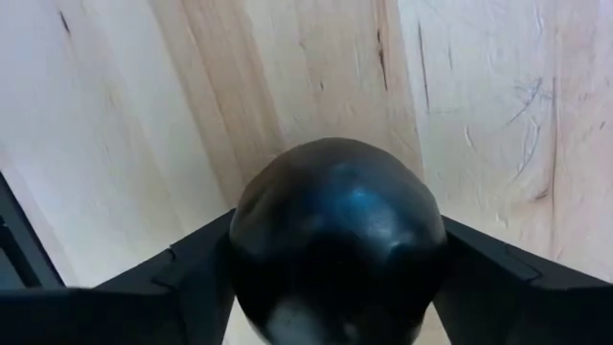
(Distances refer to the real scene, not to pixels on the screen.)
<question>Calculate the distance from the point at (159, 35) to the point at (422, 172).</question>
<answer>9.5 centimetres.</answer>
<question>Find the distance between the point at (602, 170) and the camera.</question>
<answer>10.7 centimetres.</answer>
<question>Camera distance of the point at (544, 20)?</question>
<answer>9.3 centimetres.</answer>
